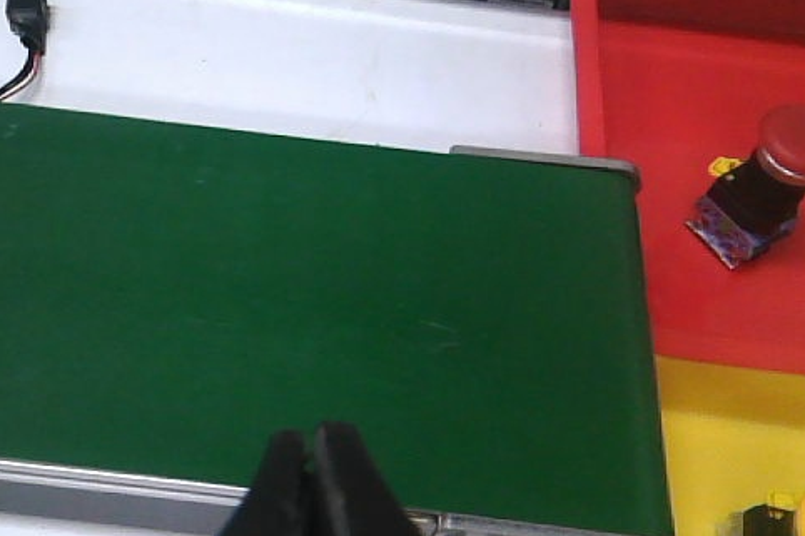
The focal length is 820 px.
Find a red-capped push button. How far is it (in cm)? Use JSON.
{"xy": [802, 136], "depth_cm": 34.5}
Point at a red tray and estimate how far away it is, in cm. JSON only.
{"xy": [690, 49], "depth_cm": 47.4}
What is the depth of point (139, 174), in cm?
33.0
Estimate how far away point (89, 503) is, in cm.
29.5
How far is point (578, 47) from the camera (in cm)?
43.0
